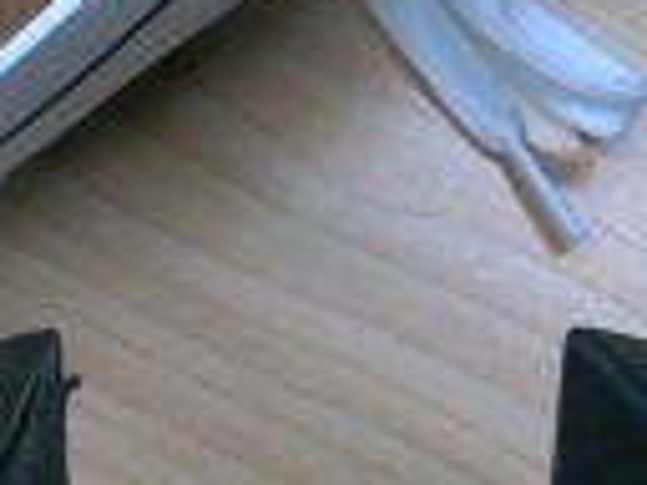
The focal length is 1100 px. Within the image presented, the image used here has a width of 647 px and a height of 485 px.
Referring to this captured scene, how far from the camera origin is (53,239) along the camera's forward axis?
182 millimetres

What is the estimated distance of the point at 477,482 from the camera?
6.99 inches

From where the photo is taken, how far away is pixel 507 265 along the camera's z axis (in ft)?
0.62

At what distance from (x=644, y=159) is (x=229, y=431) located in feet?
0.28

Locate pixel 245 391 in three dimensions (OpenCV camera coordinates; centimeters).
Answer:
(-1.3, 2.4, 17.8)

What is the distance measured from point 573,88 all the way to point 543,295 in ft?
0.11

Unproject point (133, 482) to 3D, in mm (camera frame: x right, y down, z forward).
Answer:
(-31, 39, 172)

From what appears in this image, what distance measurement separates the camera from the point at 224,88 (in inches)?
7.55

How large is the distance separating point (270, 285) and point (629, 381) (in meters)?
0.10

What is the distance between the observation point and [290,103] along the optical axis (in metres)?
0.19

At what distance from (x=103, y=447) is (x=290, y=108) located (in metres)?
0.07

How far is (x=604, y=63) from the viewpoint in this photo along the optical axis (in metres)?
0.19

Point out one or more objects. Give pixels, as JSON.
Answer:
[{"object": "flat white lace", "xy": [487, 58]}]

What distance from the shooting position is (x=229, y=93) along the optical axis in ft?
0.63

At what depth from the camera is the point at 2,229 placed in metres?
0.18
